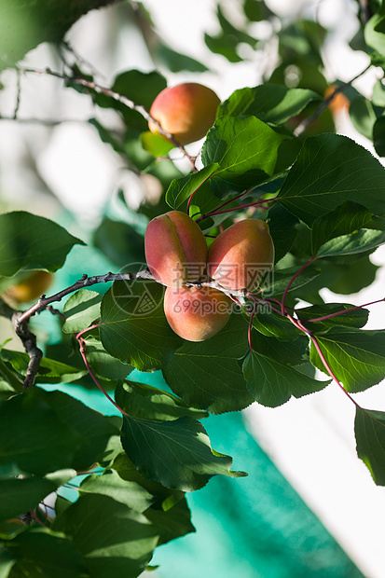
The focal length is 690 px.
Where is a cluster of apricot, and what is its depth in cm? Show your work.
Position in the image: (204, 264)
Edges: (164, 297), (268, 227)
Apparent size = sqrt((268 - 164)^2 + (297 - 227)^2) = 125 px
True size: about 7.5 cm
Distance from the camera = focal length * true size / apparent size = 690 * 7.5 / 125 = 41.4 cm
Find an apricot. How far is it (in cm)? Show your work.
Position in the image: (174, 249)
Edges: (168, 213), (181, 285)
Apparent size = sqrt((181 - 168)^2 + (285 - 213)^2) = 73 px
True size: about 4.4 cm
Distance from the camera = focal length * true size / apparent size = 690 * 4.4 / 73 = 41.6 cm
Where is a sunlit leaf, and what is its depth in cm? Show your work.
Position in the image: (174, 452)
Edges: (122, 433), (244, 474)
Apparent size = sqrt((244 - 122)^2 + (474 - 433)^2) = 129 px
True size: about 8.6 cm
Distance from the camera = focal length * true size / apparent size = 690 * 8.6 / 129 = 46.0 cm
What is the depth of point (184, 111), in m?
0.558
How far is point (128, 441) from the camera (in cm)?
46.5
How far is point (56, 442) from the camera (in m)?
0.392
